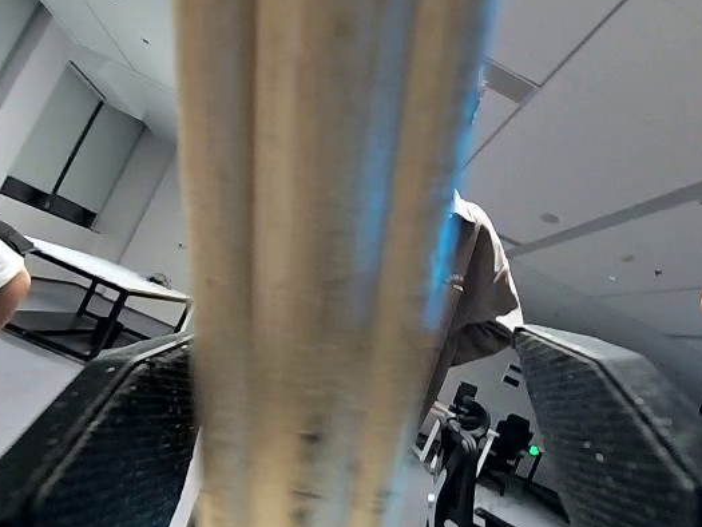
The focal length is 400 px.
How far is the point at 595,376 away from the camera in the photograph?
0.06m

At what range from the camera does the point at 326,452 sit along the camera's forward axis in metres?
0.07

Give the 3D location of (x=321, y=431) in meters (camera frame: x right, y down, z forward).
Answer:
(-0.005, 0.029, 0.068)

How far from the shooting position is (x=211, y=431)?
6.9 centimetres

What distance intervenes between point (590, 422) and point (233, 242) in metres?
0.06

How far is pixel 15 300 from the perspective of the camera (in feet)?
3.55

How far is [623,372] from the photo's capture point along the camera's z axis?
0.06 meters

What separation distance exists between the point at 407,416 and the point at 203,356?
0.120 feet

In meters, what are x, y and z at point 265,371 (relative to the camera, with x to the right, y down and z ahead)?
(-0.015, 0.019, 0.069)

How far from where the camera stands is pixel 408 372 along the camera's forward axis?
67mm

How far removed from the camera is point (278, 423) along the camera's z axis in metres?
0.07

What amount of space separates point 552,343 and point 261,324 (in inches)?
2.15

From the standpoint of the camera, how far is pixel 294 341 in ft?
0.22

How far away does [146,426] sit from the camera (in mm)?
63

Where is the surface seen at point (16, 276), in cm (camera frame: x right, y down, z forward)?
(-87.0, 3.6, 107.3)

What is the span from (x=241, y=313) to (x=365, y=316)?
20mm
